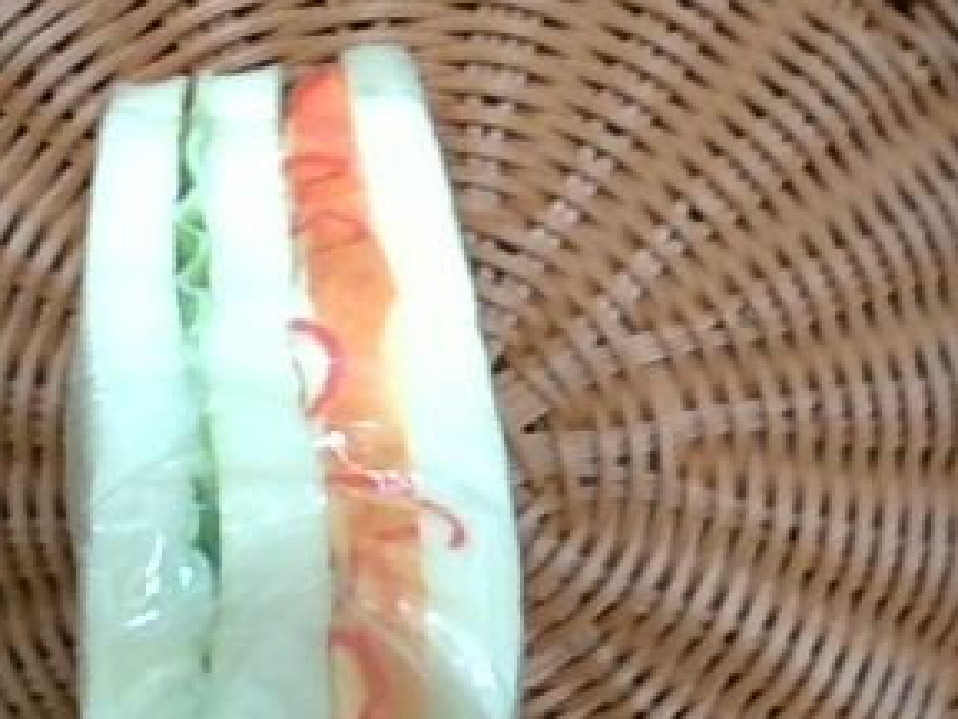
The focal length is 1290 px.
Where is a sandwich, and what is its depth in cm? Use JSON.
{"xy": [290, 611], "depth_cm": 13.0}
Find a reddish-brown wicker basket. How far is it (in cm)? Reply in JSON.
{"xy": [916, 376], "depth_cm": 21.4}
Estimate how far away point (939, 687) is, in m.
0.222
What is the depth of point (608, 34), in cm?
21.2
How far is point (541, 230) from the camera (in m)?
0.215
